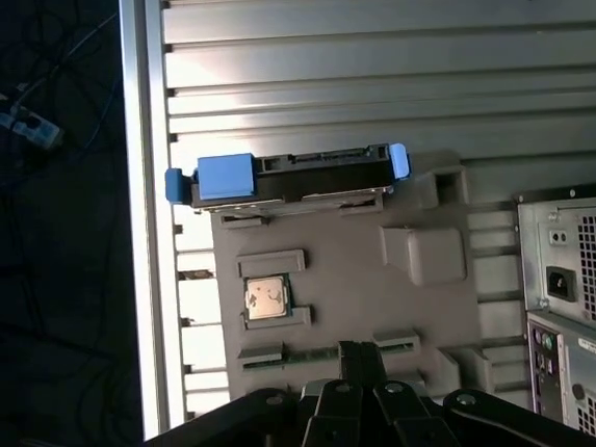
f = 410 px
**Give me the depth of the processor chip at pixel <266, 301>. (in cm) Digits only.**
33.6

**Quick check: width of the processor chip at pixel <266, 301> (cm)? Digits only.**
3.3

